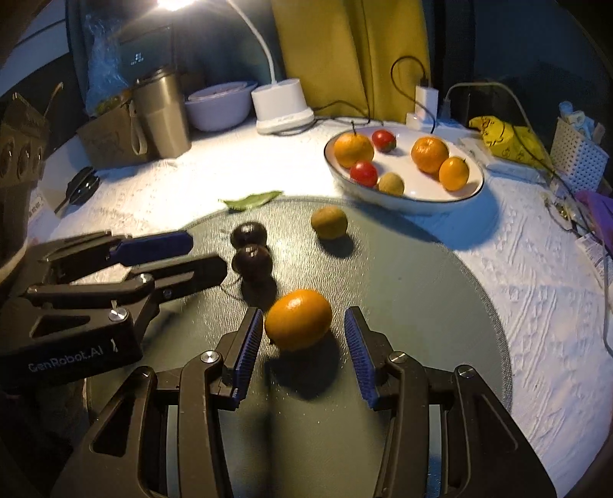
Question: If an ultrasonic sensor beside the lens pinged both, which echo would return last: the yellow-brown fruit at (329, 222) or the steel tumbler?
Answer: The steel tumbler

Question: At a constant speed, which of the yellow-brown fruit at (329, 222) or the steel tumbler would the camera reach later if heading straight for it?
Answer: The steel tumbler

Question: If a cursor moved straight across the picture from right to left, would it pass the yellow-brown fruit at (329, 222) before the steel tumbler?
Answer: Yes

Question: Counting pixel columns from the left edge, does the steel tumbler sit in a lower-numbered column than the yellow-brown fruit at (329, 222)?
Answer: Yes

